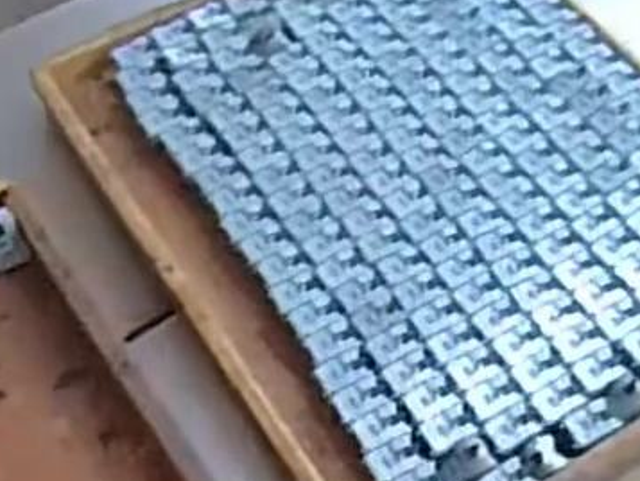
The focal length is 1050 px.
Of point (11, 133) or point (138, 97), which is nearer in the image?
point (138, 97)

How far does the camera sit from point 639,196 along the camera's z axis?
0.72 m

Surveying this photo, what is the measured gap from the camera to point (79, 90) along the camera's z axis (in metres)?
0.82

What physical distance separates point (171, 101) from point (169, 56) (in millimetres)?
44

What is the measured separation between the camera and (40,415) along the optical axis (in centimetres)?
59.8

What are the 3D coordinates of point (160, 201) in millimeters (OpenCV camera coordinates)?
(-112, -26, 772)

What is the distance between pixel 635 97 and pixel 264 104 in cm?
27.7

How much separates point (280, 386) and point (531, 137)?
10.26 inches

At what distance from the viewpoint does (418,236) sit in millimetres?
717

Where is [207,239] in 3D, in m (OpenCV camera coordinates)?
(-0.079, 0.000, 0.761)

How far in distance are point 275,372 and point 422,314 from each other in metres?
0.10

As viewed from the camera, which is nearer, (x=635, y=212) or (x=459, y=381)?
(x=459, y=381)

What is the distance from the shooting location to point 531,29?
82.5 cm

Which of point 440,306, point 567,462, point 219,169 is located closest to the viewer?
point 567,462

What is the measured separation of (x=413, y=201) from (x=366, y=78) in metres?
0.12

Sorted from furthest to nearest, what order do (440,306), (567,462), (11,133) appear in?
1. (11,133)
2. (440,306)
3. (567,462)

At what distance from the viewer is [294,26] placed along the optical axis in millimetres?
840

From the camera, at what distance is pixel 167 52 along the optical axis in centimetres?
82.7

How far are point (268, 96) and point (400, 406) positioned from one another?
278mm

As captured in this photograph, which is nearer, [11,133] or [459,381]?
[459,381]

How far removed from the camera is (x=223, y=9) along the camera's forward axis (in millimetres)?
858

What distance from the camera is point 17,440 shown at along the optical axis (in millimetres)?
587

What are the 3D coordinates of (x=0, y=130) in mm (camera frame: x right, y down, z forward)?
(-308, -105, 1083)
